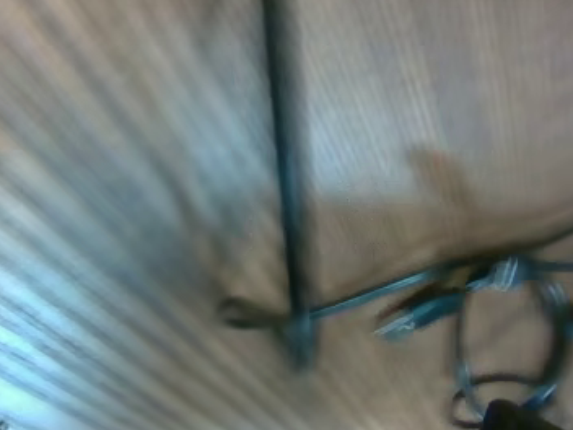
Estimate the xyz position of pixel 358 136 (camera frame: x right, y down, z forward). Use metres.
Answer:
(0.019, -0.021, 0.146)

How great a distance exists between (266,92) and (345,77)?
21 mm

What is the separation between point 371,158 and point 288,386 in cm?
10.0

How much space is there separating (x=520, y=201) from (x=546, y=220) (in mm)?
22

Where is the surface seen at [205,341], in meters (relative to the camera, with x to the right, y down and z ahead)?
(-0.027, 0.041, 0.169)

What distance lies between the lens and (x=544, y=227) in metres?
0.211

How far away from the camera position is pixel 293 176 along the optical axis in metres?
0.145

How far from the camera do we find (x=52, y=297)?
0.134 meters

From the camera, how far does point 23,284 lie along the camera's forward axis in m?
0.128

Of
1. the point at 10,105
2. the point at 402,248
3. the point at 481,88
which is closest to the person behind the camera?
the point at 10,105

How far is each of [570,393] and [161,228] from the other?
0.304 m

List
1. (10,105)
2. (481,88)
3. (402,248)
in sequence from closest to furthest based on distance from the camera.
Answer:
(10,105) < (481,88) < (402,248)

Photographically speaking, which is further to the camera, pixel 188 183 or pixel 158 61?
pixel 188 183

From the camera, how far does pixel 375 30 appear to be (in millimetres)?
129

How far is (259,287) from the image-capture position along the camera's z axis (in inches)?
6.50

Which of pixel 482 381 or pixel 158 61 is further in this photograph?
pixel 482 381

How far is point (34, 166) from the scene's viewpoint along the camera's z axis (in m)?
0.112

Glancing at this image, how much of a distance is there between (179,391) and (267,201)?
0.263 feet

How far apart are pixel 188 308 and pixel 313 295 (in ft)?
0.143

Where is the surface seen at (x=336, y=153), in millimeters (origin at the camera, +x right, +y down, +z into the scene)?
(13, -16, 147)

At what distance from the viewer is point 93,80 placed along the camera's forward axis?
10.7 centimetres

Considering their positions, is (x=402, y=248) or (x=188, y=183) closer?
(x=188, y=183)

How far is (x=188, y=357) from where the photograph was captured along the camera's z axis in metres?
0.171
